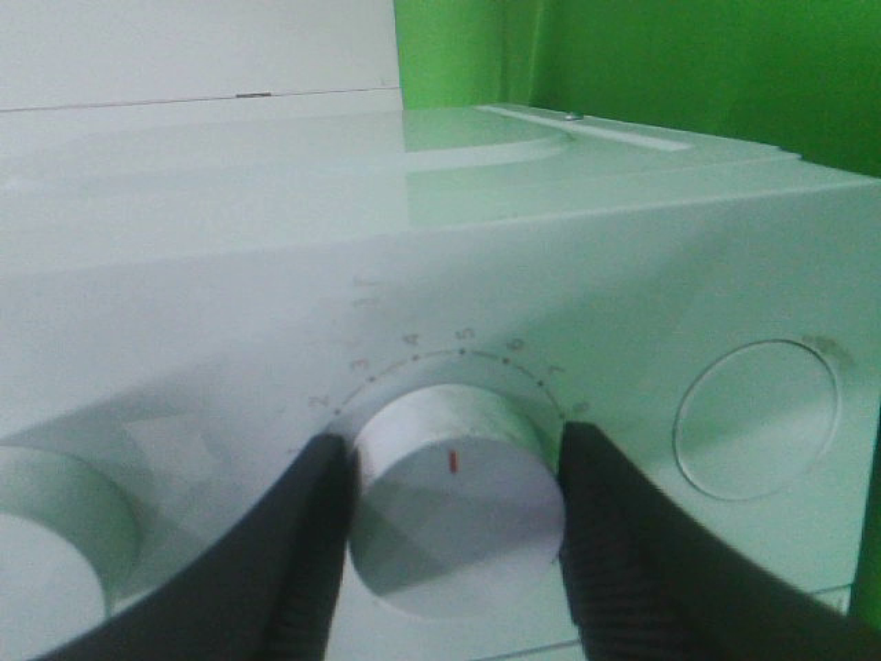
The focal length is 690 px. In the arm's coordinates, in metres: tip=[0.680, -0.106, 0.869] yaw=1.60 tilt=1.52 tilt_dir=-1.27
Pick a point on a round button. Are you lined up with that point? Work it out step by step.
Round button: pixel (755, 422)
Spot straight below the gripper: (442, 483)
Offset right in the image ≈ -0.009 m, after correcting for the viewing angle (in raw pixels, the point is right of the landing spot)
Offset up in the image ≈ 0.003 m
Image right, in the arm's axes = (cos(yaw), sin(yaw)) = (cos(1.60), sin(1.60)) = (-0.029, 1.000)
Image up, in the arm's axes = (-sin(yaw), cos(yaw)) = (-1.000, -0.029)
Move = offset right · image right + offset up · image up = -0.009 · (-0.029, 1.000) + 0.003 · (-1.000, -0.029) = (-0.003, -0.009) m
Goal = tip + move = (0.680, -0.106) + (-0.003, -0.009) = (0.677, -0.115) m
Length of the move = √((-0.003)² + (-0.009)²) = 0.009 m
Lined up (within 0.02 m)? 0.009 < 0.02, so yes
